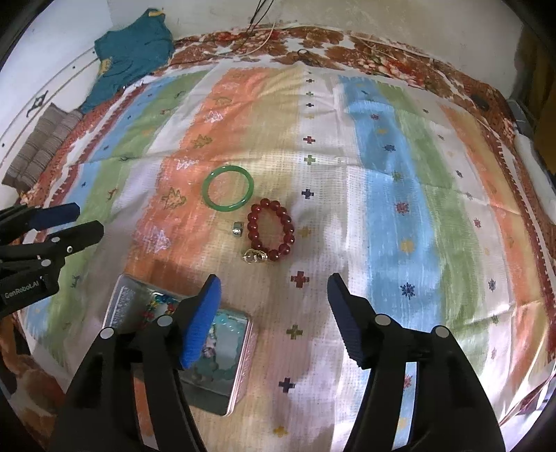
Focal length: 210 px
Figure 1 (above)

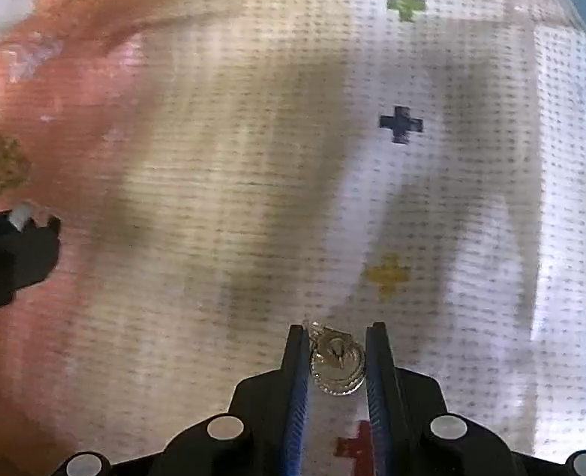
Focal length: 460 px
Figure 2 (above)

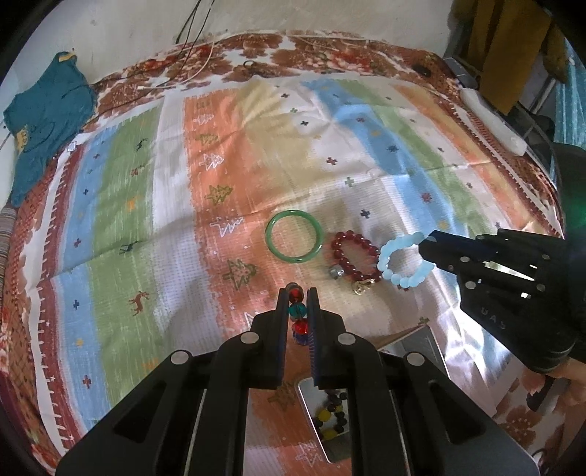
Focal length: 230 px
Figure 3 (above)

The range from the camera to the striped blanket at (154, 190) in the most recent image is 29.5 centimeters.
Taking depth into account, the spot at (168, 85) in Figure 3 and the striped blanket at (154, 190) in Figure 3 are 42.9 centimeters apart.
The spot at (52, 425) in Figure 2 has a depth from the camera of 15.8 centimeters.
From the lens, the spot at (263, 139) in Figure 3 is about 36.8 centimeters away.
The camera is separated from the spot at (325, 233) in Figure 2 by 15.9 centimeters.
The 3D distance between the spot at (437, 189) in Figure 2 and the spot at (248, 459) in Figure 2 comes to 11.5 centimeters.
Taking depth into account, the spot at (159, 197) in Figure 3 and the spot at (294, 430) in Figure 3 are 35.7 centimeters apart.
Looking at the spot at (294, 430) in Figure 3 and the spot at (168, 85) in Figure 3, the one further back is the spot at (168, 85) in Figure 3.
